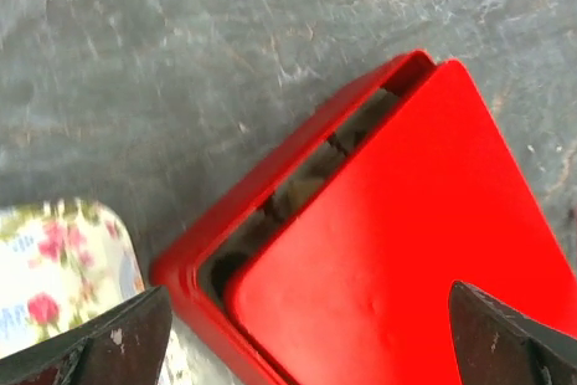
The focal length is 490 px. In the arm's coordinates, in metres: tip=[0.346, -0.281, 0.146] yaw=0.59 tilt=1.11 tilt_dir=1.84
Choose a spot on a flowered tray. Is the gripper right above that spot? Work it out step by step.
Flowered tray: pixel (3, 278)
Spot straight below the gripper: (230, 299)
Gap right in the picture ≈ -0.082 m
Gap up in the picture ≈ 0.009 m
Picture right, in the arm's axes = (cos(yaw), sin(yaw)) = (cos(0.59), sin(0.59)) = (0.831, 0.556)
Picture up, in the arm's axes = (-sin(yaw), cos(yaw)) = (-0.556, 0.831)
Move = gap right × picture right + gap up × picture up = -0.082 × (0.831, 0.556) + 0.009 × (-0.556, 0.831) = (-0.073, -0.038) m
Goal = tip + move = (0.346, -0.281) + (-0.073, -0.038) = (0.273, -0.319) m
Length of the move = √((-0.073)² + (-0.038)²) = 0.082 m
Lined up (within 0.02 m)? 0.082 ≥ 0.02, so no
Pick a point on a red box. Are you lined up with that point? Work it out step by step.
Red box: pixel (328, 322)
Spot straight below the gripper: (230, 299)
Gap right in the picture ≈ 0.048 m
Gap up in the picture ≈ -0.011 m
Picture right, in the arm's axes = (cos(yaw), sin(yaw)) = (cos(0.59), sin(0.59)) = (0.831, 0.556)
Picture up, in the arm's axes = (-sin(yaw), cos(yaw)) = (-0.556, 0.831)
Move = gap right × picture right + gap up × picture up = 0.048 × (0.831, 0.556) + (-0.011) × (-0.556, 0.831) = (0.046, 0.018) m
Goal = tip + move = (0.346, -0.281) + (0.046, 0.018) = (0.392, -0.263) m
Length of the move = √(0.046² + 0.018²) = 0.049 m
Lined up (within 0.02 m)? 0.049 ≥ 0.02, so no
